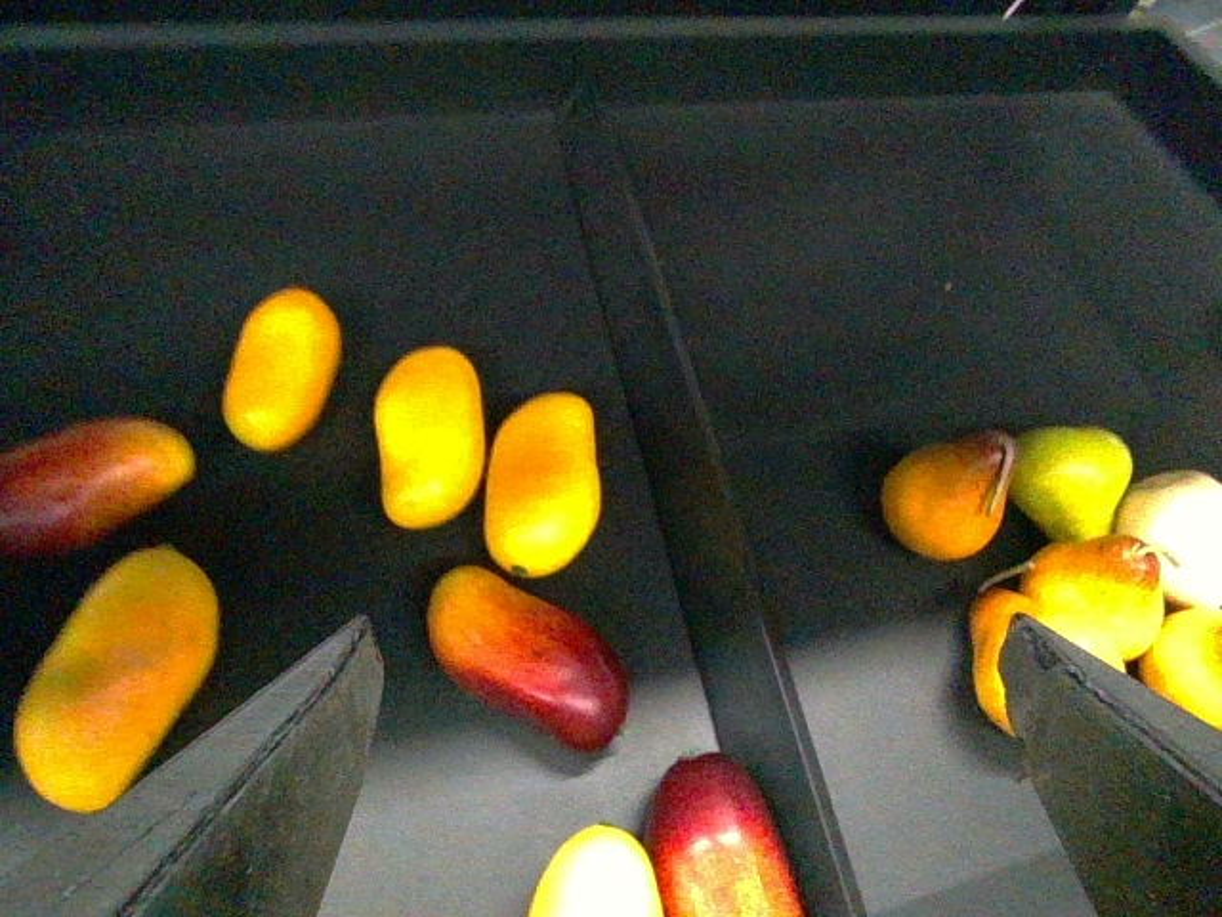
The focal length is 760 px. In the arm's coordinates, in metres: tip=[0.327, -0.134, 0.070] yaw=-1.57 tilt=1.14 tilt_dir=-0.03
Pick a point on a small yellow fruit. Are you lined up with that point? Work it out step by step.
Small yellow fruit: at (600, 874)
Where the gripper would land if lowered vertically: (568, 889)
Offset right in the image ≈ 0.014 m
Offset up in the image ≈ 0.006 m
Image right, in the arm's axes = (cos(yaw), sin(yaw)) = (cos(-1.57), sin(-1.57)) = (0.001, -1.000)
Image up, in the arm's axes = (-sin(yaw), cos(yaw)) = (1.000, 0.001)
Move = offset right × image right + offset up × image up = 0.014 × (0.001, -1.000) + 0.006 × (1.000, 0.001) = (0.006, -0.014) m
Goal = tip + move = (0.327, -0.134) + (0.006, -0.014) = (0.333, -0.148) m
Length of the move = √(0.006² + (-0.014)²) = 0.015 m
Lined up (within 0.02 m)? 0.015 < 0.02, so yes
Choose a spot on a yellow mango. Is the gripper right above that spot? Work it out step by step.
Yellow mango: at (125, 667)
Where the gripper would land if lowered vertically: (568, 889)
Offset right in the image ≈ -0.209 m
Offset up in the image ≈ 0.082 m
Image right, in the arm's axes = (cos(yaw), sin(yaw)) = (cos(-1.57), sin(-1.57)) = (0.001, -1.000)
Image up, in the arm's axes = (-sin(yaw), cos(yaw)) = (1.000, 0.001)
Move = offset right × image right + offset up × image up = -0.209 × (0.001, -1.000) + 0.082 × (1.000, 0.001) = (0.082, 0.209) m
Goal = tip + move = (0.327, -0.134) + (0.082, 0.209) = (0.409, 0.075) m
Length of the move = √(0.082² + 0.209²) = 0.225 m
Lined up (within 0.02 m)? 0.225 ≥ 0.02, so no
